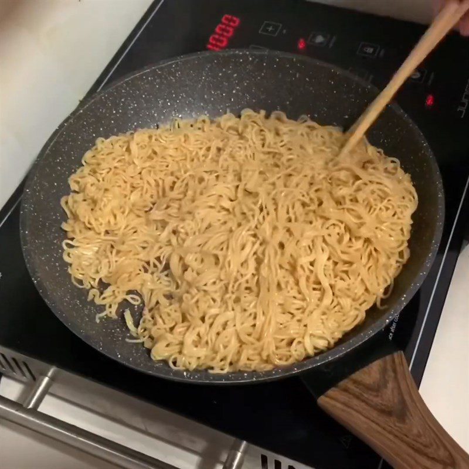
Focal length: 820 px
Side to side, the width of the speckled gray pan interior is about 11 inches.
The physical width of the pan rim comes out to 10 inches.
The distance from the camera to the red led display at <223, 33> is 27 inches.
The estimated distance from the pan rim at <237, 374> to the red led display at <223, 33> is 13 inches.
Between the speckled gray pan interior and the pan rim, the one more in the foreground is the pan rim.
